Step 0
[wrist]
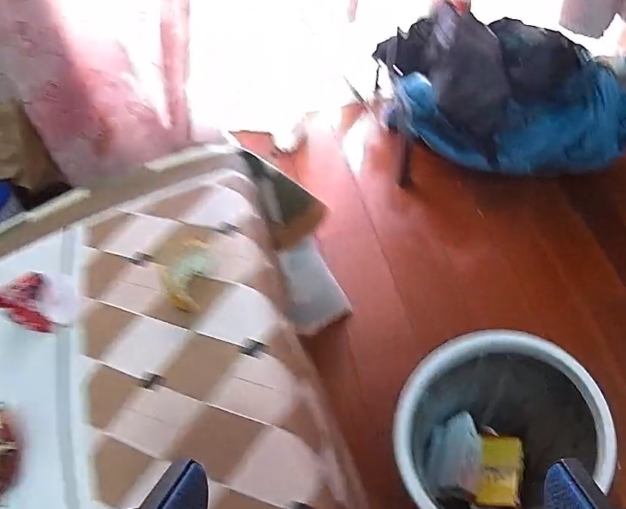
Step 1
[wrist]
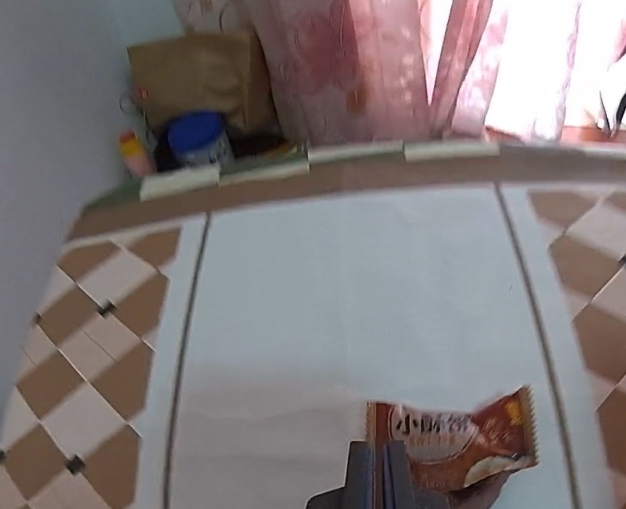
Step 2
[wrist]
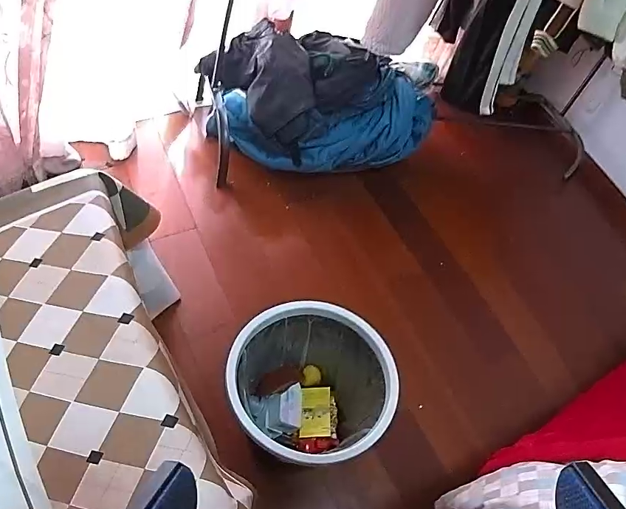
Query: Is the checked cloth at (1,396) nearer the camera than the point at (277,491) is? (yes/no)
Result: Yes.
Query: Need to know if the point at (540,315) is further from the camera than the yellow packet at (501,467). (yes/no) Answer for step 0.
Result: Yes.
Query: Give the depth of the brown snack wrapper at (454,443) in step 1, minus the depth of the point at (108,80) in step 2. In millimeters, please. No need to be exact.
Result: -833 mm.
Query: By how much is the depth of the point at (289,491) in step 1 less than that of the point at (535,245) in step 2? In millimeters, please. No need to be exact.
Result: 1124 mm.
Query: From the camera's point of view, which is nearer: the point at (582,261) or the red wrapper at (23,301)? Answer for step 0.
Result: The red wrapper at (23,301).
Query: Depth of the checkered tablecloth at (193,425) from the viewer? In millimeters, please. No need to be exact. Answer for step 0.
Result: 292 mm.
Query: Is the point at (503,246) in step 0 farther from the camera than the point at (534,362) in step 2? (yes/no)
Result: No.
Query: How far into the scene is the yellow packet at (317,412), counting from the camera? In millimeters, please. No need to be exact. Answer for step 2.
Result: 773 mm.
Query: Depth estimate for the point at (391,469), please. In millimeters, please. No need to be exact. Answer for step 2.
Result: 829 mm.
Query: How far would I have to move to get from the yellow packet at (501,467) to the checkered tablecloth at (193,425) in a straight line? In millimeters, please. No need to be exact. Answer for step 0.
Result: 463 mm.
